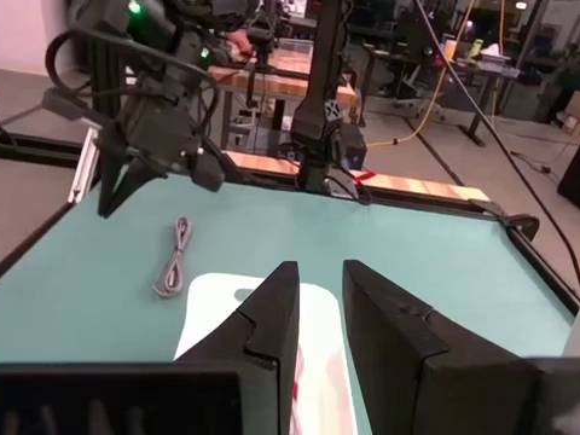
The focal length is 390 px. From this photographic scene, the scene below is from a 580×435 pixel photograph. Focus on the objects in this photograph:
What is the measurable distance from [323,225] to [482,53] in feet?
12.01

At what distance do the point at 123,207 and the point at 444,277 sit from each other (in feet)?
1.57

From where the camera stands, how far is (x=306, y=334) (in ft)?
1.27

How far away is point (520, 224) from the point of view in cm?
68.6

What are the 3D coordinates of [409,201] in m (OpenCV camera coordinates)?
(0.225, -0.031, 0.739)

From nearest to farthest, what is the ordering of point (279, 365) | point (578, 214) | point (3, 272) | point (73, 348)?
point (279, 365) < point (73, 348) < point (3, 272) < point (578, 214)

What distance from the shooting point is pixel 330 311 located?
0.36 meters

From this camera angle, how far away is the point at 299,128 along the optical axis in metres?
0.65

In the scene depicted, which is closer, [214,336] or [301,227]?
[214,336]

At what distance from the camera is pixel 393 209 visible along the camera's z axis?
2.286 feet

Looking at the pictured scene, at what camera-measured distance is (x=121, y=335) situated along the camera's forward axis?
1.292ft

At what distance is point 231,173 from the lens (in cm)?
69.4

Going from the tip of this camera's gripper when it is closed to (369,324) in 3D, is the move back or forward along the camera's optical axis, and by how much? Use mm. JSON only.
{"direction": "back", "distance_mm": 27}

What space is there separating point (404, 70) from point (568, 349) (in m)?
3.95

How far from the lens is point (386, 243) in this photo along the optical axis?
0.60m

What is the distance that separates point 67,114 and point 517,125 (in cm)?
521.5

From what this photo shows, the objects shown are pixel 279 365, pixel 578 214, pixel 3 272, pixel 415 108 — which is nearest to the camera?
pixel 279 365

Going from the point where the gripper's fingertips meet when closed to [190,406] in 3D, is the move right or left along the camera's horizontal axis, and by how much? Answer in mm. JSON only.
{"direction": "left", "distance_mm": 20}

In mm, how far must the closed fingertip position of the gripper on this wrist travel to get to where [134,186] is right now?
342

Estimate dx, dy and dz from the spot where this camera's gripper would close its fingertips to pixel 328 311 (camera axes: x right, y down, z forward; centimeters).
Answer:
(2.5, 7.0, 25.8)

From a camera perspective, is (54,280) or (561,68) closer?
(54,280)

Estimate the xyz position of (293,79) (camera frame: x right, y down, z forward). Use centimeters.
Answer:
(1.3, -53.9, 152.3)

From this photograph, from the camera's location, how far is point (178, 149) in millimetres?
357

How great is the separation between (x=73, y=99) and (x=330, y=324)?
307 millimetres

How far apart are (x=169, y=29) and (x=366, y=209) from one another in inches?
17.27

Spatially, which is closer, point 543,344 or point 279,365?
point 279,365

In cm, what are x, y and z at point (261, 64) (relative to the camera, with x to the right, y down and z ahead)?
(-11.1, -60.0, 153.4)
